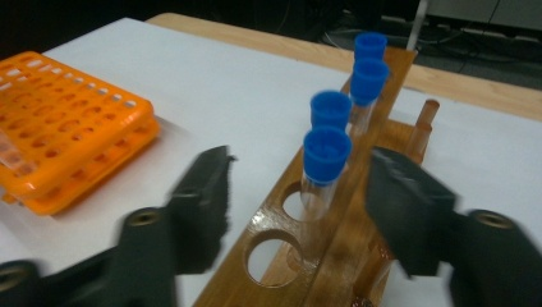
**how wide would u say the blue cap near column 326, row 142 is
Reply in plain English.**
Maybe 1.5 cm.

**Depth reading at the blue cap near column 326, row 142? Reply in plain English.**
The depth is 9.9 cm.

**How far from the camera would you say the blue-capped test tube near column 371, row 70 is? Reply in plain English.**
Roughly 13.1 cm.

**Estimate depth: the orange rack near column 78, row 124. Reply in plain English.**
About 24.3 cm.

